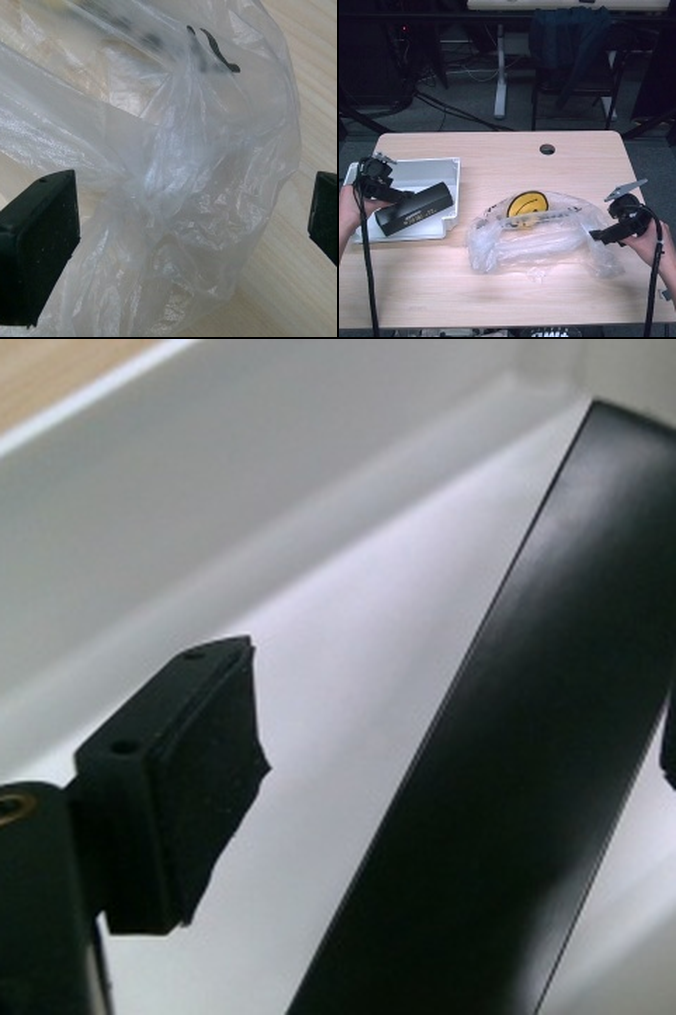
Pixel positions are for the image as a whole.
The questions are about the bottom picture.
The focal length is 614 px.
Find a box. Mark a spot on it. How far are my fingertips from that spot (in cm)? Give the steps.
Where the fingertips would meet: pixel (477, 687), depth ~ 11.2 cm
Box: pixel (545, 732), depth ~ 14.4 cm
Forward = object depth - fingertip depth = 14.4 - 11.2 = 3.2 cm
Right of the fingertips ~ 1.9 cm
Down from the fingertips ~ 1.1 cm
Total distance = sqrt(forward**2 + right**2 + down**2) = sqrt(3.2**2 + 1.9**2 + 1.1**2) = 3.9 cm
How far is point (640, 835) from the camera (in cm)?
19.1
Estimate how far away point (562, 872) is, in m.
0.137
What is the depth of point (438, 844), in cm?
13.9
